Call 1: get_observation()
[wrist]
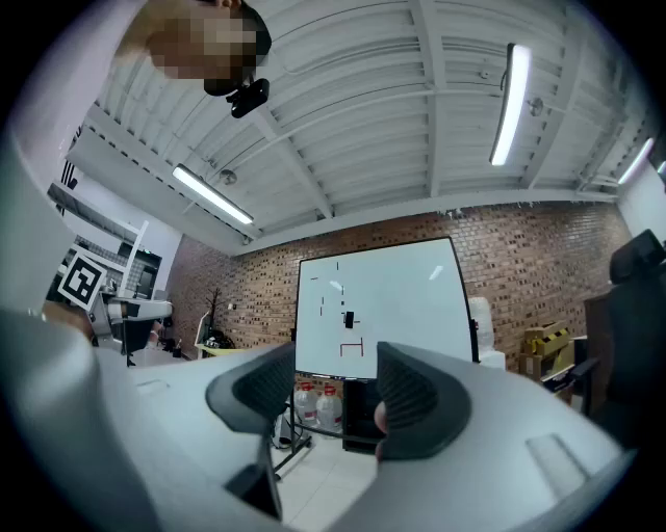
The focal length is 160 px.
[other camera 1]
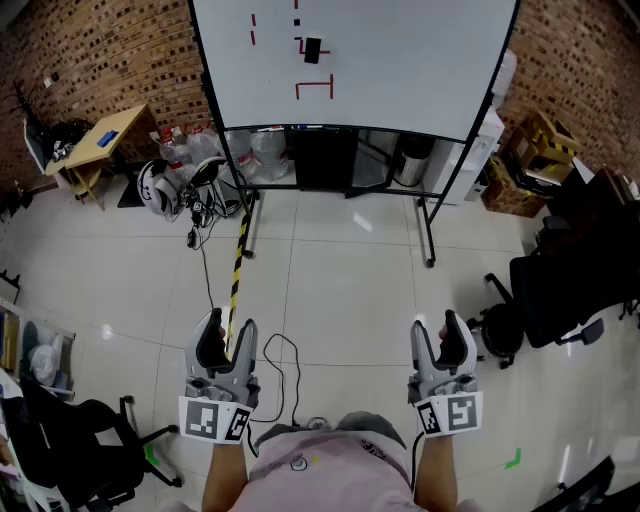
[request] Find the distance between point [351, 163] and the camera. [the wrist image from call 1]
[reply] Measured from the camera, point [351, 163] is 172 centimetres away.
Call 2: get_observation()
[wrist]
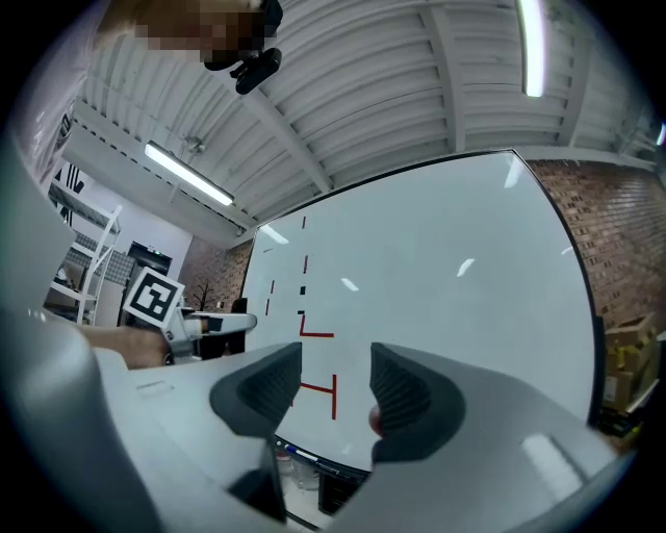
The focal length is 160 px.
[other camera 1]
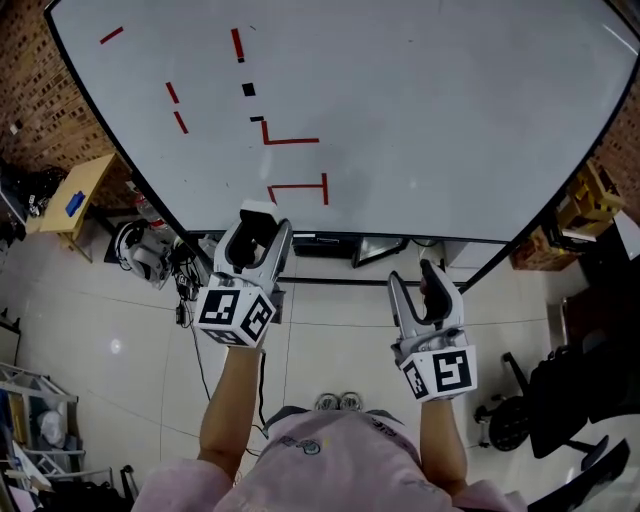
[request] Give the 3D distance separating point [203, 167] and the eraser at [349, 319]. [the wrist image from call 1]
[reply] Between point [203, 167] and the eraser at [349, 319], the distance is 250 centimetres.
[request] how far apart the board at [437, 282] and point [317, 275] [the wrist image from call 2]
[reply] The real-world distance between the board at [437, 282] and point [317, 275] is approximately 34 centimetres.
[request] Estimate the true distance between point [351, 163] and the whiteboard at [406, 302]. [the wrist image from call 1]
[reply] Going straight from point [351, 163] to the whiteboard at [406, 302] covers 171 centimetres.
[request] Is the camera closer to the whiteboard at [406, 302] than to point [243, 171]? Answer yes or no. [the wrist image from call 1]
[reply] yes
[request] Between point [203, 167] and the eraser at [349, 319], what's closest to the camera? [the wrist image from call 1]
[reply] In the depth comparison of point [203, 167] and the eraser at [349, 319], the closer one is the eraser at [349, 319].
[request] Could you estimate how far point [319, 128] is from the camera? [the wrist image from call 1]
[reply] From where the picture was taken, point [319, 128] is about 134 centimetres away.
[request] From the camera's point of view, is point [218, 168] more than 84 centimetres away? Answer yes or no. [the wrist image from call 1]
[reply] yes
